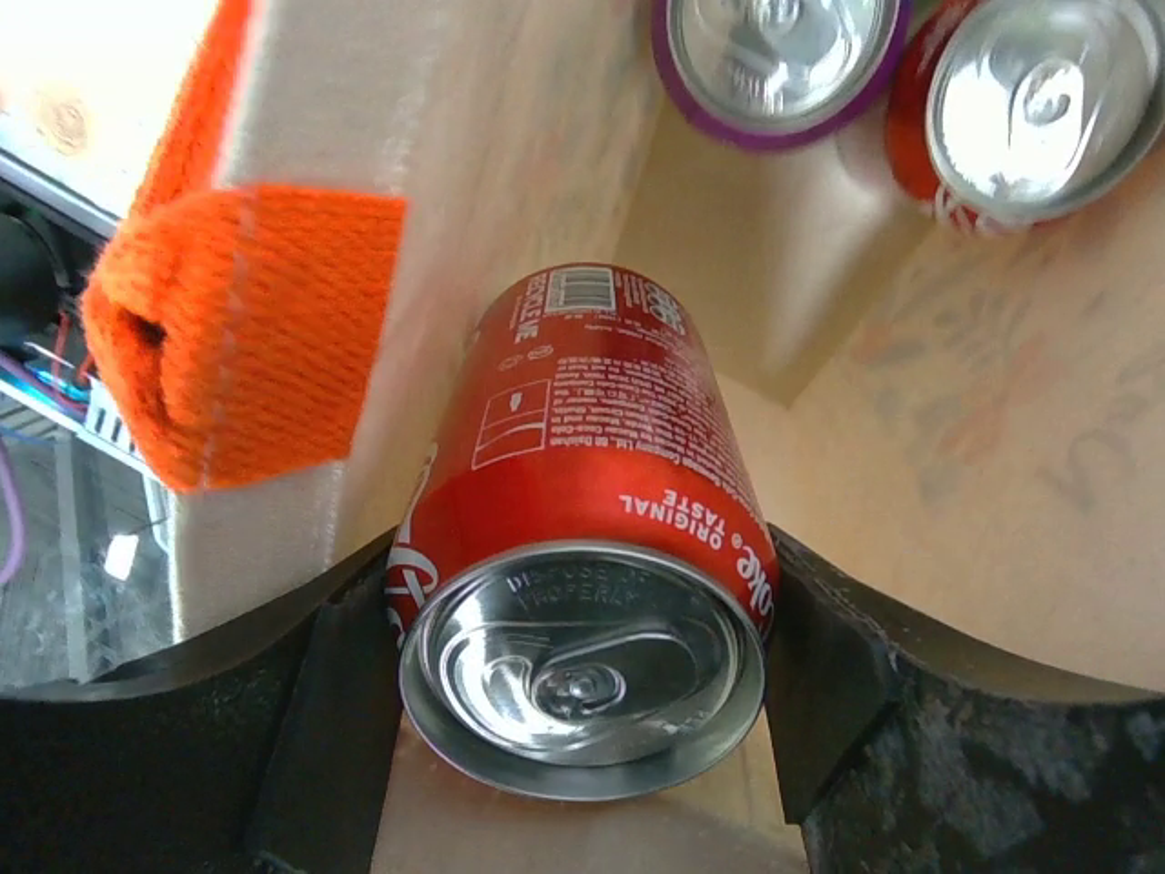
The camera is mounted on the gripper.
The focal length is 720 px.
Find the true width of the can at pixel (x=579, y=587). Roughly 57 mm.
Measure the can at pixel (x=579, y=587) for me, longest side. 105 mm or so.
